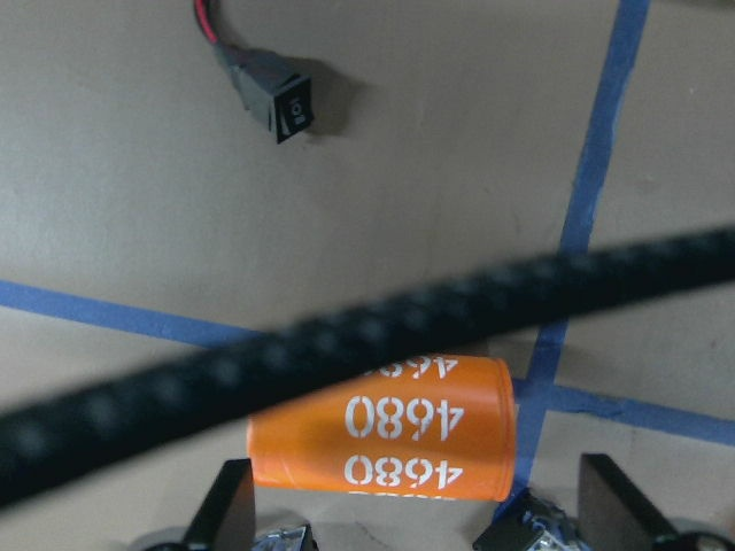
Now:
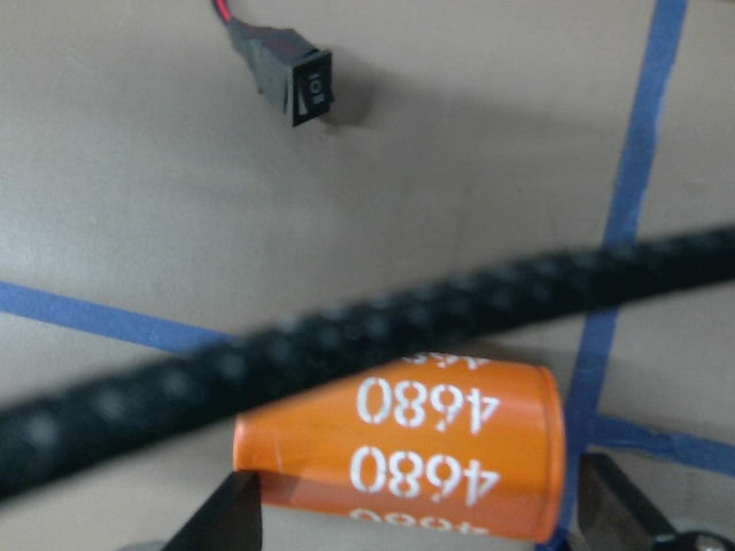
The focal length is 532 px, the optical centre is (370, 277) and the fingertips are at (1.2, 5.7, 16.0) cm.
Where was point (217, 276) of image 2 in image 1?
[218, 275]
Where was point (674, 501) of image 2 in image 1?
[620, 455]
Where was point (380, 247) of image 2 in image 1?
[363, 247]
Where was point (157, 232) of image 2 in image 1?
[160, 237]
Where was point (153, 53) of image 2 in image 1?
[144, 72]
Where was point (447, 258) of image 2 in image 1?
[423, 256]
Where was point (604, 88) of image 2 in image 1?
[567, 93]
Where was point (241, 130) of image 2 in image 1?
[232, 144]
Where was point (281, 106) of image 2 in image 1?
[266, 124]
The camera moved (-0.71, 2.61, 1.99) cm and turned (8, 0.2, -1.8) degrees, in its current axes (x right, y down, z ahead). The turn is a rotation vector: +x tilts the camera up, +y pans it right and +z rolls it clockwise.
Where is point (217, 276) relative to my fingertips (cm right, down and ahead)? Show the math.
In image 1: (218, 275)
Lens distortion: small
Without the rotation = (218, 275) rotated by (-8, -0.2, 1.8) degrees = (214, 345)
Parallax in y = 345 - 276 = 69 px
Pixels from centre = 345 - 277 = 68 px
Depth = (focal length × move down - pixels from centre × move ahead) / parallax = (532 × 2.61 - 68 × 1.99) / 69 = (1388.52 - 135.32) / 69 = 1253.2 / 69 = 18.2 cm
Right of the camera = (x - centre x) × depth / focal length = (217 - 370) × 18.2 / 532 = -5.2 cm
Down from the camera = (y - centre y) × depth / focal length = (276 - 277) × 18.2 / 532 = 0.0 cm
Offset = (right, down, depth) - fingertips = (-5.2, 0.0, 18.2) - (1.2, 5.7, 16.0) = (-6.4, -5.7, 2.2) cm
Between the fingers? no
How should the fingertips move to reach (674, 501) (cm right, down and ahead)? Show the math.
In image 1: (620, 455)
Lens distortion: small
Without the rotation = (620, 455) rotated by (-8, -0.2, 1.8) degrees = (626, 550)
Parallax in y = 550 - 501 = 49 px
Pixels from centre = 550 - 277 = 273 px
Depth = (focal length × move down - pixels from centre × move ahead) / parallax = (532 × 2.61 - 273 × 1.99) / 49 = (1388.52 - 543.27) / 49 = 845.25 / 49 = 17.2 cm
Right of the camera = (x - centre x) × depth / focal length = (674 - 370) × 17.2 / 532 = 9.8 cm
Down from the camera = (y - centre y) × depth / focal length = (501 - 277) × 17.2 / 532 = 7.2 cm
Offset = (right, down, depth) - fingertips = (9.8, 7.2, 17.2) - (1.2, 5.7, 16.0) = (8.6, 1.5, 1.2) cm
Between the fingers? no
